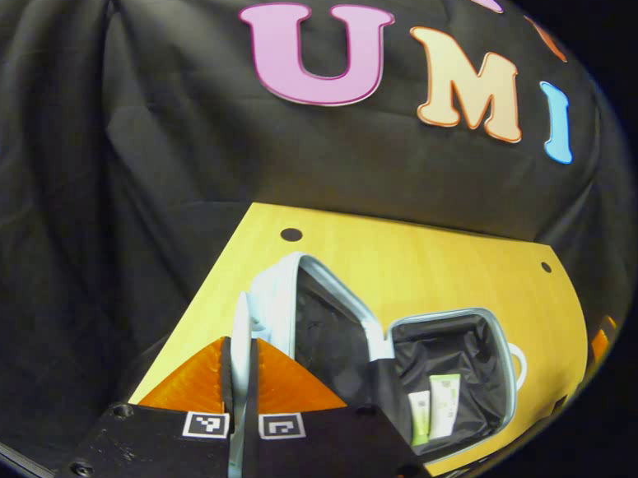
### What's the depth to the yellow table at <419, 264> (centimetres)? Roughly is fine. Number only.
59

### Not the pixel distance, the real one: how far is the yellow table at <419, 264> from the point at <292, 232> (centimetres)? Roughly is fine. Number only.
32

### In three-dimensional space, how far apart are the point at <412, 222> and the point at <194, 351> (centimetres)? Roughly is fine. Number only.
64

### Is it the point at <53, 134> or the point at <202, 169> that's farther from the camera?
point at <202, 169>

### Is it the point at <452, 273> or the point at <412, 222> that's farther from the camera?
point at <412, 222>

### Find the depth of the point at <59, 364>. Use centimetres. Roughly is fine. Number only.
32

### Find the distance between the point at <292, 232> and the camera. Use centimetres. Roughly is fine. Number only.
63

